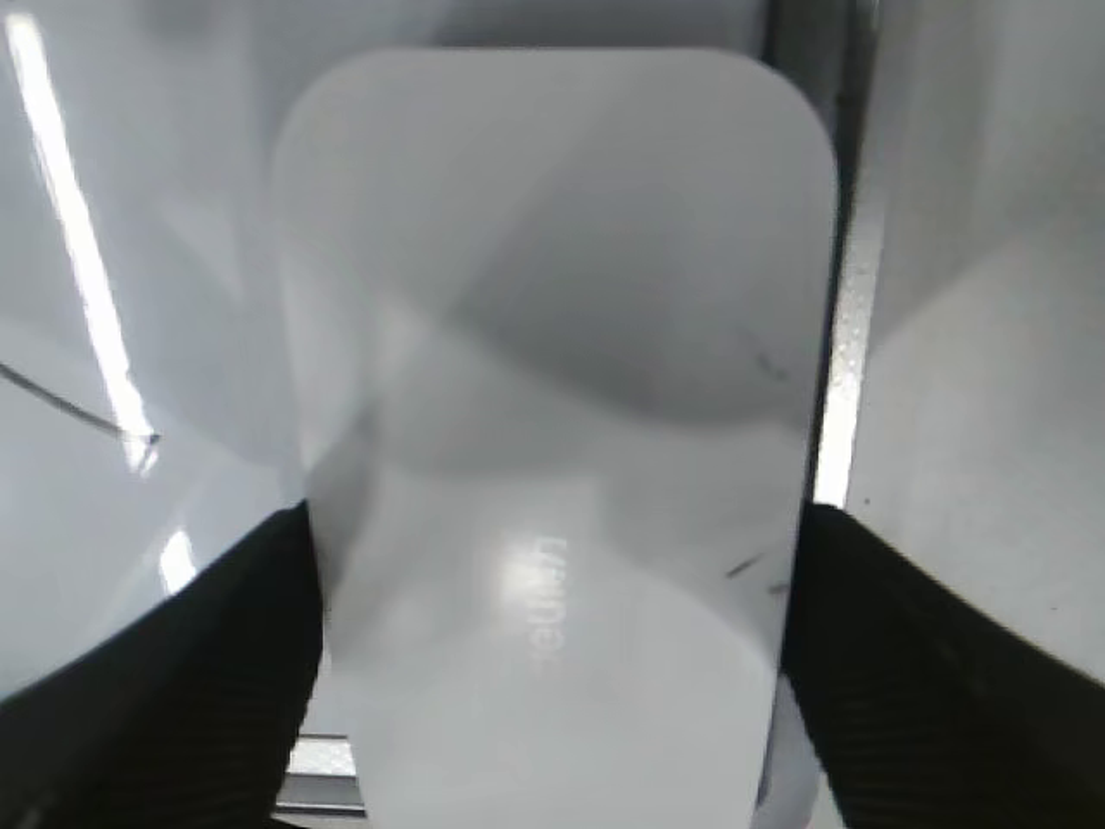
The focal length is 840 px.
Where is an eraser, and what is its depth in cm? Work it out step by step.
Pixel: (553, 449)
Opposite edges: (311, 438), (807, 438)
Size in the image = 807 − 311 = 496 px
Physical size ≈ 5.8 cm
Distance = focal length × physical size ÷ size in the image = 840 × 5.8 ÷ 496 = 9.8 cm
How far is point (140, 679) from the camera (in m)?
0.08
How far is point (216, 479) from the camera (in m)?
0.14
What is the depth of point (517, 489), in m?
0.10
